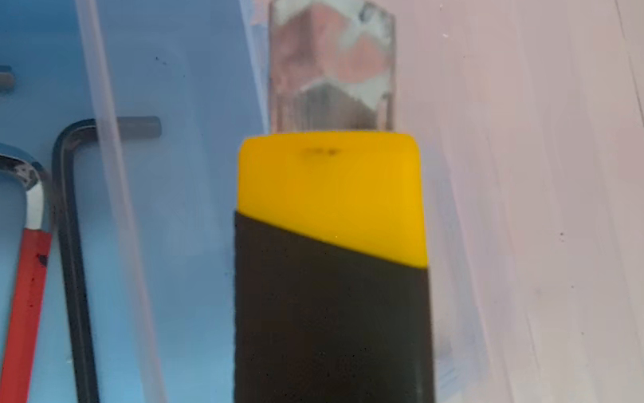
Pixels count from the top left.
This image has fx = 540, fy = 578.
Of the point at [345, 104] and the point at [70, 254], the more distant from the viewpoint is the point at [70, 254].
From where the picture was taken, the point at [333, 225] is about 80 millimetres away.
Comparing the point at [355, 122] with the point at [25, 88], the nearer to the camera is the point at [355, 122].
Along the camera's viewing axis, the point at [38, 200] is 210 millimetres out.
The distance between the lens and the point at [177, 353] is 230 millimetres.
